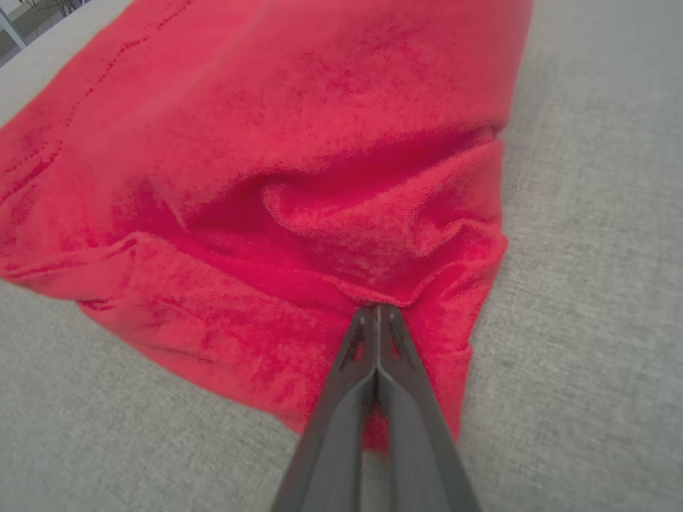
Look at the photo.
**Question:** Which is the closer of the two, the point at <560, 230> or the point at <139, 402>?
**Answer:** the point at <560, 230>

**Question:** Which is the closer of the two, the point at <539, 108> or the point at <519, 379>?
**Answer:** the point at <519, 379>

**Question:** Which is the closer of the two, the point at <521, 121> or the point at <590, 207>?
**Answer:** the point at <590, 207>

**Question:** Distance, the point at <521, 121> to the point at <560, 230> in centimeters?
**Answer:** approx. 4.6 centimeters

**Question:** Does the point at <180, 453> sit beyond the 20 centimeters mark from the camera? Return a boolean.
**Answer:** false

